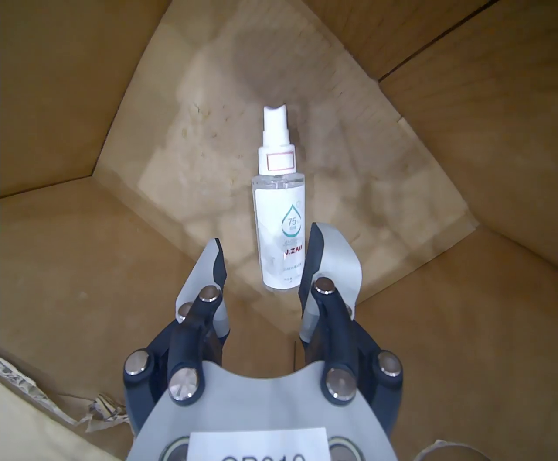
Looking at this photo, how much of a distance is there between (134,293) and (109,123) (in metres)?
0.144

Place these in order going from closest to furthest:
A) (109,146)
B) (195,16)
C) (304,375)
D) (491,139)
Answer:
(304,375) < (491,139) < (195,16) < (109,146)

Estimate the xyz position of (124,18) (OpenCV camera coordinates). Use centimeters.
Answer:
(-9.1, -13.3, 11.6)

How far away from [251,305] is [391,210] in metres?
0.168

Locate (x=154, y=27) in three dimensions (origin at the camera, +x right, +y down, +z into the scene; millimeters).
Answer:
(-85, -148, 139)

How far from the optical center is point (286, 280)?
0.177 meters

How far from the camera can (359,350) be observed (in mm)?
72

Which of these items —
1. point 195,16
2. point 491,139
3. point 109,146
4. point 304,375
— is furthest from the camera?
point 109,146

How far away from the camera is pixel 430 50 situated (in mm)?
87

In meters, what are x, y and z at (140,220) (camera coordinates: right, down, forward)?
(-0.128, -0.011, 0.202)

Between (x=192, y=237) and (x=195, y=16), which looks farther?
(x=192, y=237)

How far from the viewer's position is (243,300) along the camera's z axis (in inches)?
9.09

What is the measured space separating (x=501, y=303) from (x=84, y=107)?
307 millimetres

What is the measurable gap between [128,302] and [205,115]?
0.154 meters

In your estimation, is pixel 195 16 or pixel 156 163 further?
pixel 156 163

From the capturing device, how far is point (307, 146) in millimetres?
167

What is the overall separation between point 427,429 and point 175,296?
192 mm

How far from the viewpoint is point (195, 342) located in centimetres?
6.9

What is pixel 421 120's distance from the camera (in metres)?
0.136

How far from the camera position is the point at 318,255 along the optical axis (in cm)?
9.6

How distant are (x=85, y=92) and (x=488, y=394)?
30.1cm

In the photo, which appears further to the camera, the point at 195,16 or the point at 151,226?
the point at 151,226

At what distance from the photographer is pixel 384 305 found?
19.6 cm
